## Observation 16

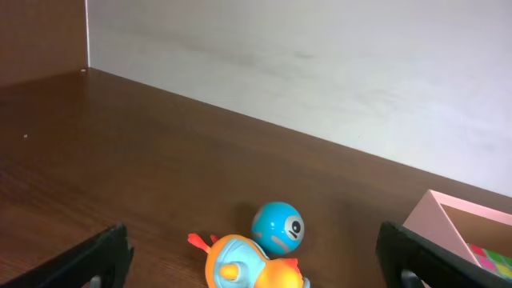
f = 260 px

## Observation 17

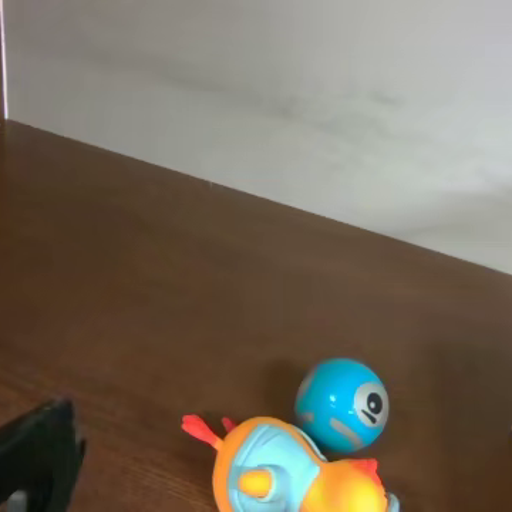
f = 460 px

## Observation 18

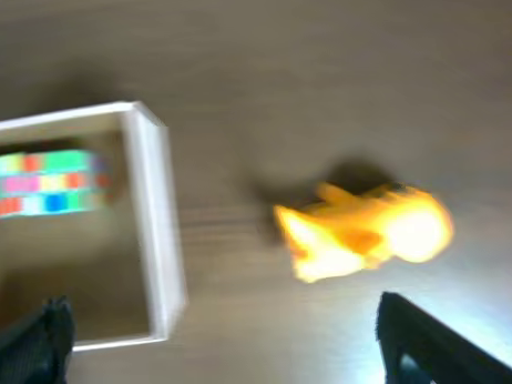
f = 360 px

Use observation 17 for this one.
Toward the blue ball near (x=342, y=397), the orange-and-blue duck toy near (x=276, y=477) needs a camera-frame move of 1.4 inches to the right, 0.9 inches up and 2.0 inches forward.
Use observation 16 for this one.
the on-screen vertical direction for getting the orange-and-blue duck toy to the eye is up
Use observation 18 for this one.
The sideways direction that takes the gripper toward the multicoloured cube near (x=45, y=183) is left.
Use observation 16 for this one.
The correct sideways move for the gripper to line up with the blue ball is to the right.
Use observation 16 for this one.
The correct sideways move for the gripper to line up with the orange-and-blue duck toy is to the left.
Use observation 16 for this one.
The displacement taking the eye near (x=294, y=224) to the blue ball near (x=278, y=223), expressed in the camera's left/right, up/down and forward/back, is 0.7 inches to the left, 0.1 inches up and 0.1 inches back.
